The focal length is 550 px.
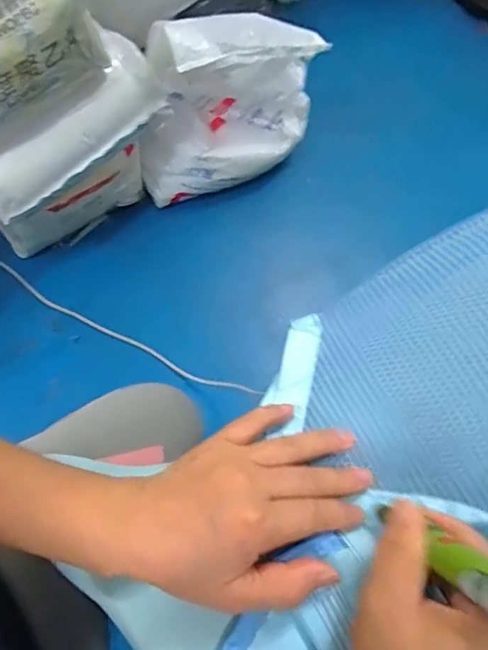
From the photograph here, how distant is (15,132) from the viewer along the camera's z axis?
0.792 meters

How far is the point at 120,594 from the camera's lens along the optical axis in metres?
0.305

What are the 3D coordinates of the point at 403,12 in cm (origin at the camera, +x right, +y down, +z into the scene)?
(41.0, -85.8, 158.2)

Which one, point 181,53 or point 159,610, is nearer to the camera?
point 159,610

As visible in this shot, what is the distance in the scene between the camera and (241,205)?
1.297 meters

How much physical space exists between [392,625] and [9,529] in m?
0.198

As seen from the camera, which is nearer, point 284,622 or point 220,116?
point 284,622

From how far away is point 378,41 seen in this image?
1.634m

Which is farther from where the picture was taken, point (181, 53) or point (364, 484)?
point (181, 53)

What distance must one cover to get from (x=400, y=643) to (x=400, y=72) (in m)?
1.725

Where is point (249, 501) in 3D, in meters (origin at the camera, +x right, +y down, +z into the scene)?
(-0.001, 0.088, 0.281)

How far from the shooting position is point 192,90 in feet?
3.256

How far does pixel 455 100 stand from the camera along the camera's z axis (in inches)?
68.10

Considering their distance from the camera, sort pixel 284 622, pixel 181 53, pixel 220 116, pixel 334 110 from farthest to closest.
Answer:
1. pixel 334 110
2. pixel 220 116
3. pixel 181 53
4. pixel 284 622

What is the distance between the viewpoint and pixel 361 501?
1.106 ft

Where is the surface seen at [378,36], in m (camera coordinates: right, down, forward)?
(0.355, -0.818, 1.626)

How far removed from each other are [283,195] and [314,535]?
168.0 centimetres

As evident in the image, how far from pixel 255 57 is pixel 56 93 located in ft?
1.265

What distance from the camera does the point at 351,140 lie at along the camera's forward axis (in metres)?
1.815

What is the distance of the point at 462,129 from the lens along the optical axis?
176.9 centimetres

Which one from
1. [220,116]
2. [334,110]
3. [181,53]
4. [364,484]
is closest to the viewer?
[364,484]

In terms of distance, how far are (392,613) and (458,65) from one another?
5.709 ft

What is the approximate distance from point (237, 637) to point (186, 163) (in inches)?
38.44
